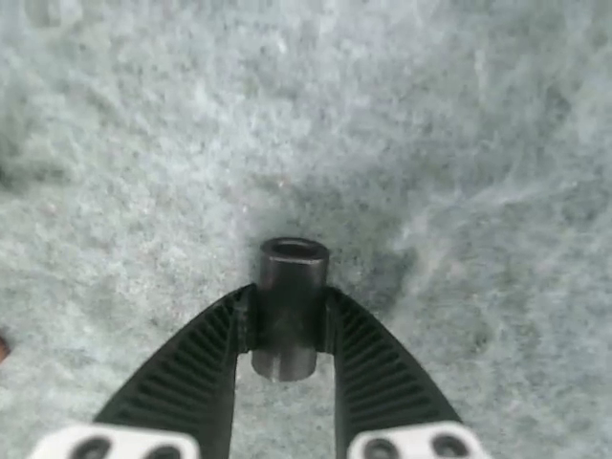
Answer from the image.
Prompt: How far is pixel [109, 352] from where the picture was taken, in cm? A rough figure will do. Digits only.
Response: 13

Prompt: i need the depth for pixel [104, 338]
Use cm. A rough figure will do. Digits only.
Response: 13

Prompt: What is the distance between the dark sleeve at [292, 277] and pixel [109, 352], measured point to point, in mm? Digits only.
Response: 65

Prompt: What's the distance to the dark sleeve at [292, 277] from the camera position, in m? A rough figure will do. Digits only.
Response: 0.11

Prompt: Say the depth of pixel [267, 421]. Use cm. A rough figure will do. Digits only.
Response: 14

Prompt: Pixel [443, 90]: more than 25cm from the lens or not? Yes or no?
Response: No

